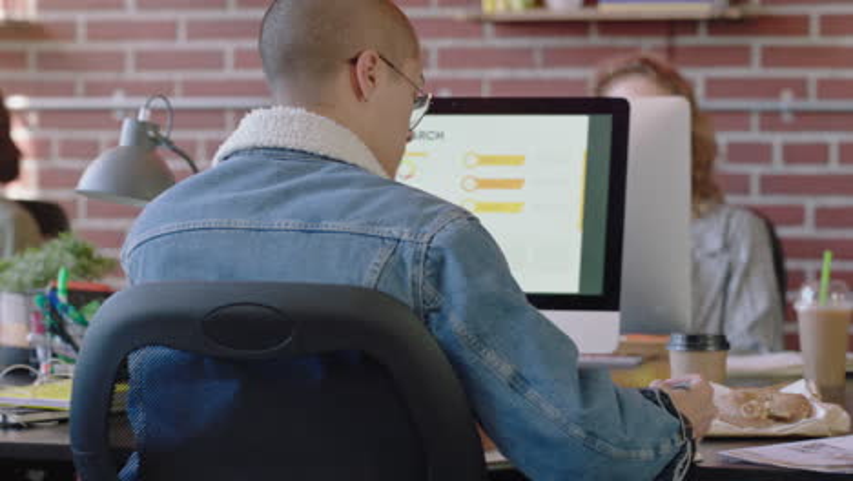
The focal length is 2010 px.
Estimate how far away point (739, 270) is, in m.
4.345
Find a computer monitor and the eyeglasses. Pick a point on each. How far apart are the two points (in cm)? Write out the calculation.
Computer monitor: at (538, 195), depth ≈ 308.4 cm
Eyeglasses: at (420, 93), depth ≈ 273.1 cm
Difference in the image plane ≈ 22.3 cm
Depth difference = 308.4 - 273.1 = 35.3 cm
Total distance = sqrt(difference in the image plane^2 + depth difference^2) = sqrt(22.3^2 + 35.3^2) = 41.8 cm
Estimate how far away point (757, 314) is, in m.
4.294
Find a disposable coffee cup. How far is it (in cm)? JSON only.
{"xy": [698, 356], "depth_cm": 301.6}
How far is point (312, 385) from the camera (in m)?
2.248
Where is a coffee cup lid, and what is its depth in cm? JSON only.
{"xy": [697, 341], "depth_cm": 300.7}
